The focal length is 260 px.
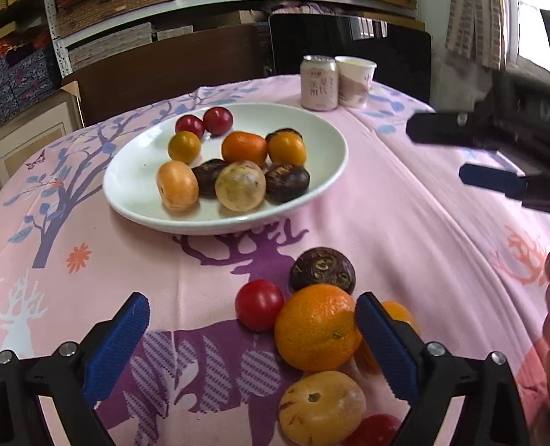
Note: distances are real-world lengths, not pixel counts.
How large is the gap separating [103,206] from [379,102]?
47.8cm

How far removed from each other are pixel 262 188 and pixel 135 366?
0.523ft

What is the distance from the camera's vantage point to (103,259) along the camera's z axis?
7.42 inches

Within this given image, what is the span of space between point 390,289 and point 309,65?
35.6 centimetres

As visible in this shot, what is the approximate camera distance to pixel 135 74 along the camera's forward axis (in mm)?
842

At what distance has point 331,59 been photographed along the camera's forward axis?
366mm

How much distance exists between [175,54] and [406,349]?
117.9 cm

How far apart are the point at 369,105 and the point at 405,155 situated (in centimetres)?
18.4

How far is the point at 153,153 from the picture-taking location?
0.978ft

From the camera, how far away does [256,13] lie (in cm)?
93.5

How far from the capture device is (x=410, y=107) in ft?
1.321

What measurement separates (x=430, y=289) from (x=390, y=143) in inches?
8.69

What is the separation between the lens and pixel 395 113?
15.16 inches

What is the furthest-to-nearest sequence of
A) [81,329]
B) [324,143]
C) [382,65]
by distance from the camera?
1. [382,65]
2. [324,143]
3. [81,329]

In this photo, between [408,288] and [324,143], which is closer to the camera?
[408,288]

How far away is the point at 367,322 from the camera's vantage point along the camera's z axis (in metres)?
0.101

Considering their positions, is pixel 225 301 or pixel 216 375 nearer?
pixel 216 375

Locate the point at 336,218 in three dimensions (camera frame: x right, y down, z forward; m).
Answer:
(0.053, -0.004, 0.220)

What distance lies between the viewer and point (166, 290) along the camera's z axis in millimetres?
170

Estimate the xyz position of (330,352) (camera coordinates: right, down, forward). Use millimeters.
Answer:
(27, 61, 109)

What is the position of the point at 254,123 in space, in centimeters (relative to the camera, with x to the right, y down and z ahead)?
(-2.6, -13.9, 34.2)

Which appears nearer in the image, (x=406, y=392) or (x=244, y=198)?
(x=406, y=392)

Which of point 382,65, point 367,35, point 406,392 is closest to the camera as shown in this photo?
point 406,392
